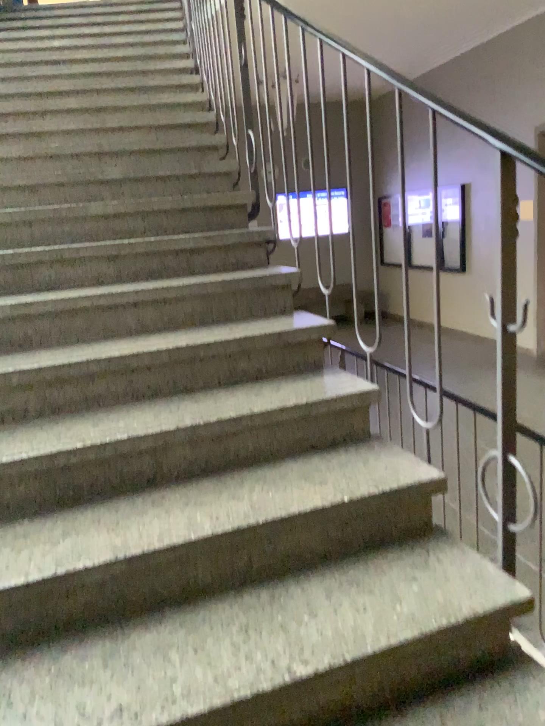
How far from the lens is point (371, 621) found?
125cm

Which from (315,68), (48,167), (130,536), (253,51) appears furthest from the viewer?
(48,167)

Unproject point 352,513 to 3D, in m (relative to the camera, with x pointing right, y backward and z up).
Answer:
(0.19, -1.44, -0.38)

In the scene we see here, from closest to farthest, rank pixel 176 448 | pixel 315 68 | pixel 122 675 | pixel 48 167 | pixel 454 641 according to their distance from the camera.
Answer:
1. pixel 122 675
2. pixel 454 641
3. pixel 176 448
4. pixel 315 68
5. pixel 48 167

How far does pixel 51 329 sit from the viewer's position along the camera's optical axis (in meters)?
2.02

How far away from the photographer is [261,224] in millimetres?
2523

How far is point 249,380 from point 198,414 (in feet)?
0.88

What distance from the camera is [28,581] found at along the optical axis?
122cm

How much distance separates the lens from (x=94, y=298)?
2.06 meters

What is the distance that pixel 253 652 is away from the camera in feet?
3.89

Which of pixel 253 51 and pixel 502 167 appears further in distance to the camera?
pixel 253 51

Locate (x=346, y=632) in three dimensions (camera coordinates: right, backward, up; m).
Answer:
(0.15, -1.23, -0.57)

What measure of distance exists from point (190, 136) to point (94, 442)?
2290mm

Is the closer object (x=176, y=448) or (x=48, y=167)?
(x=176, y=448)

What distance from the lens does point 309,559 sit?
144cm

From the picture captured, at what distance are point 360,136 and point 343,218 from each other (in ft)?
1.02

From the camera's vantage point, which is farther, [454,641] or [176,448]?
[176,448]

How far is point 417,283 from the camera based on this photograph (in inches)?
62.6

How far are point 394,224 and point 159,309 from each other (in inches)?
35.6

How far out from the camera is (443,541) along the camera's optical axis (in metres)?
1.55

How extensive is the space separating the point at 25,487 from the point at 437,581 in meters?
1.01

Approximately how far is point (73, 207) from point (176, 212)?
468mm

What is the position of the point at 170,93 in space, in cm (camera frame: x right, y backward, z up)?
(-65, -386, 168)
